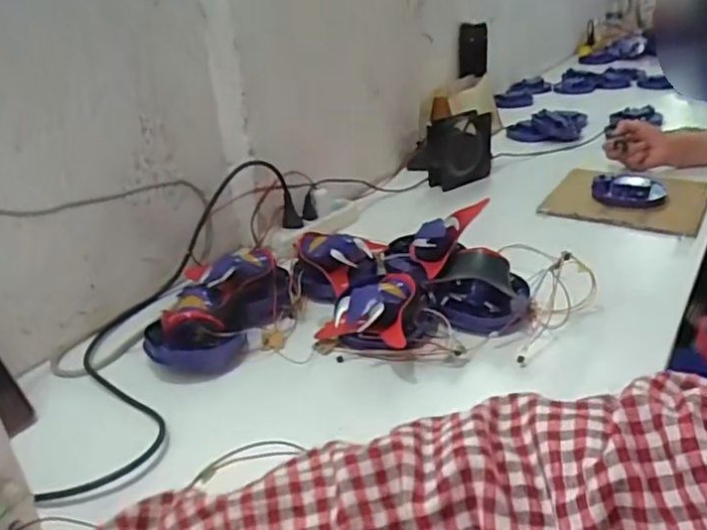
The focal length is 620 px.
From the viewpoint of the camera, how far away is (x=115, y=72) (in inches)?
27.94

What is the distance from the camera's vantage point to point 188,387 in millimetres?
623

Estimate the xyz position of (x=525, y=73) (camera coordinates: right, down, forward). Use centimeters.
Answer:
(53.0, -58.8, 190.5)

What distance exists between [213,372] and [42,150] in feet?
0.971

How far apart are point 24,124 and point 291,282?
337 mm

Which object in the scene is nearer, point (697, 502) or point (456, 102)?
point (697, 502)

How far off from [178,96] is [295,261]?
252mm

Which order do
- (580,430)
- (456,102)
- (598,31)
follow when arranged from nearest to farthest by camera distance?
1. (580,430)
2. (456,102)
3. (598,31)

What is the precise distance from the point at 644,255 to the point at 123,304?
30.51 inches

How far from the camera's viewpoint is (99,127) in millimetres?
696

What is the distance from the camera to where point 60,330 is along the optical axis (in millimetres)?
711

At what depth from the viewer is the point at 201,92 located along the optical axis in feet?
2.590

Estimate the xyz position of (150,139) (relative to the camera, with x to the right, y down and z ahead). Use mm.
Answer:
(-249, -154, 760)

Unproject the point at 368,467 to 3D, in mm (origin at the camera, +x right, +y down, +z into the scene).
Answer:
(7, 90, 276)

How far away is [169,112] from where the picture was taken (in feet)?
2.517

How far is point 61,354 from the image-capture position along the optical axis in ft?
2.323

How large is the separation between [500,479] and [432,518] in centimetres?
3.5

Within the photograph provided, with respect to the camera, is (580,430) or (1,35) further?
(1,35)

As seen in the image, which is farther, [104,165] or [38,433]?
[104,165]

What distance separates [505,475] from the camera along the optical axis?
26.8 centimetres

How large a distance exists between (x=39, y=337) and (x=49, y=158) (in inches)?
7.87

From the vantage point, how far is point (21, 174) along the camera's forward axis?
64.1 centimetres

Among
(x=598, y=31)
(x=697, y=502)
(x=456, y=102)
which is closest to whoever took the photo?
(x=697, y=502)
